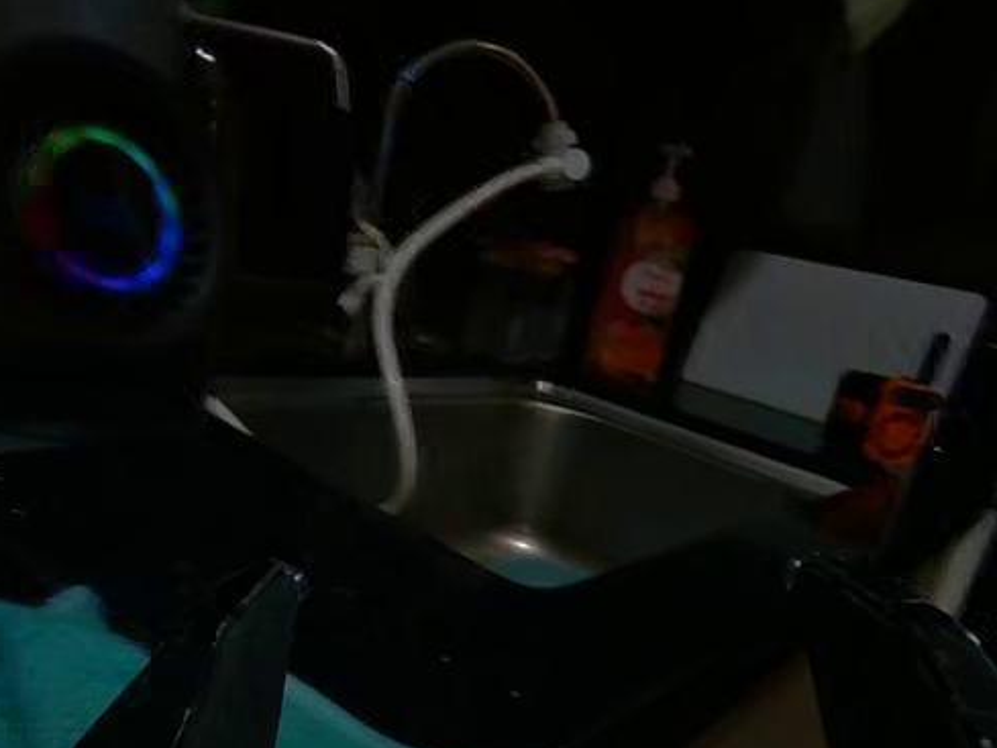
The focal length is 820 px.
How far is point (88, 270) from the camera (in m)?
0.380
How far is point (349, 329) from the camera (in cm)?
76.5
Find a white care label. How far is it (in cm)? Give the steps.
Pixel: (651, 280)
Endpoints: (622, 281), (680, 292)
Apparent size = sqrt((680 - 622)^2 + (292 - 281)^2) = 59 px
Physical size: about 6.7 cm
Depth = focal length * physical size / apparent size = 820 * 6.7 / 59 = 93.1 cm
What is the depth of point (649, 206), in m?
0.903
